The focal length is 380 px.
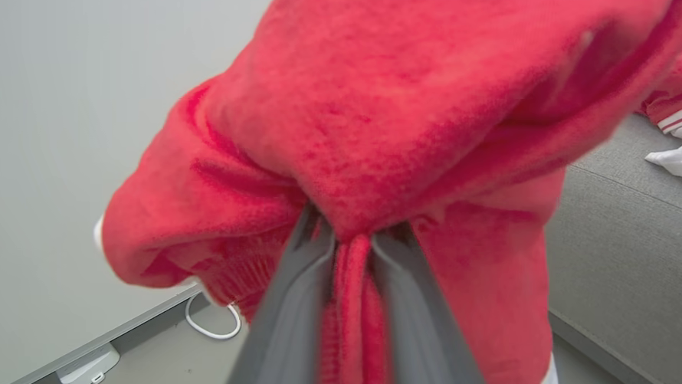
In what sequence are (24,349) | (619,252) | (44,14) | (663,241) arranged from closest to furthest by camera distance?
(663,241) → (619,252) → (44,14) → (24,349)

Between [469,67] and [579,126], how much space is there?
28 millimetres

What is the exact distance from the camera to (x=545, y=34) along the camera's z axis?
71mm

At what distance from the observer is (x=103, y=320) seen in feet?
2.21

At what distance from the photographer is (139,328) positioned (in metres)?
0.79

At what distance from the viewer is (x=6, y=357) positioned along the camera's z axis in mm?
613

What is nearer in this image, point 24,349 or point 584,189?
point 584,189

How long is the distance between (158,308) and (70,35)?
0.48 metres

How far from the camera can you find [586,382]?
549 millimetres

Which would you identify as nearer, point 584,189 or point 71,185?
point 584,189

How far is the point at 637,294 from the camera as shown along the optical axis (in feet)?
1.30

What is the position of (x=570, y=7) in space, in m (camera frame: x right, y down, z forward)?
(0.047, -0.037, 0.070)

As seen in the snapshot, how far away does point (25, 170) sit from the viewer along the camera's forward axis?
0.52m

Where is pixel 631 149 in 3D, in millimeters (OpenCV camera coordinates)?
(341, -50, 414)

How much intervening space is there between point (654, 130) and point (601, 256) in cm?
16.8

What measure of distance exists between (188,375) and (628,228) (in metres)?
0.71

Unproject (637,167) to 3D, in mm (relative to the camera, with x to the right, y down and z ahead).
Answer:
(333, -27, 396)

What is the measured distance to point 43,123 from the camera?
51.3 centimetres

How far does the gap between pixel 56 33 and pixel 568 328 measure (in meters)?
0.80

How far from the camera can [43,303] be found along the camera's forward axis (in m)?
0.61

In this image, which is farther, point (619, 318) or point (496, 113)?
point (619, 318)

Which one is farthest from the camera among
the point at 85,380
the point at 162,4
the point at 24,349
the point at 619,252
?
the point at 85,380

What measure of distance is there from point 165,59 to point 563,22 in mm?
598
